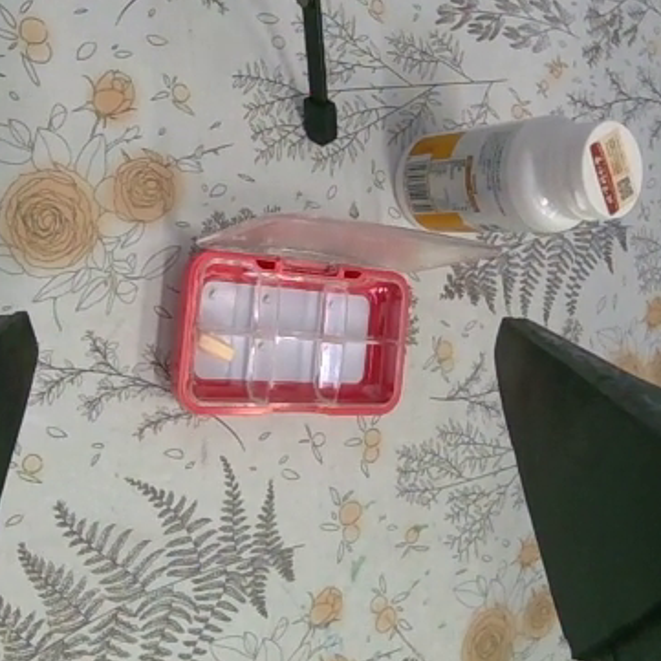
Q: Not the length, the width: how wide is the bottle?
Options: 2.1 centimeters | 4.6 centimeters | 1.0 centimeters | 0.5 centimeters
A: 4.6 centimeters
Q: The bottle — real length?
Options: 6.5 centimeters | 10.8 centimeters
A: 10.8 centimeters
